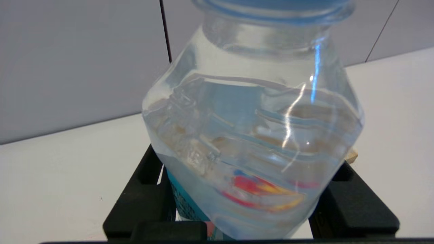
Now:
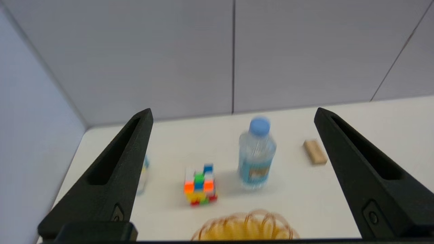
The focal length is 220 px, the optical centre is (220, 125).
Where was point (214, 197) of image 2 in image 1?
out of view
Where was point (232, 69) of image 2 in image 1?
[162, 12]
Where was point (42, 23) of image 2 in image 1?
out of view
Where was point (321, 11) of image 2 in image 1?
out of view
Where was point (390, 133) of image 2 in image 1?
[406, 99]
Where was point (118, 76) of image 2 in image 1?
out of view
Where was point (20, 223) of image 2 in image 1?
out of view
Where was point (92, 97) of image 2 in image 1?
out of view
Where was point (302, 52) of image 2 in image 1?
out of view
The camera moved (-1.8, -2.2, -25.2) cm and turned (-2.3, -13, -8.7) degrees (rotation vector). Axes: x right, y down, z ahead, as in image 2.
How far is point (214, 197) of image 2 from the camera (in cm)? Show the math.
Match in image 1: out of view, so can't triangulate
Depth ≈ 43.1 cm
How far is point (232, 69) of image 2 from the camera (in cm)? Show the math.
Match in image 1: (162, 12)
Lens distortion: small
With the camera's turn undone = (162, 12) rotated by (2.3, 13, 8.7) degrees = (231, 0)
Parallax in y = 0 − 69 = -69 px
Pixels from centre = 0 − 125 = -125 px
Depth = (focal length × move down − pixels from centre × move ahead) ÷ parallax = (220 × (-2.2) − (-125) × (-25.2)) ÷ (-69) = (-484 − 3150) ÷ (-69) = -3634 ÷ (-69) = 52.7 cm
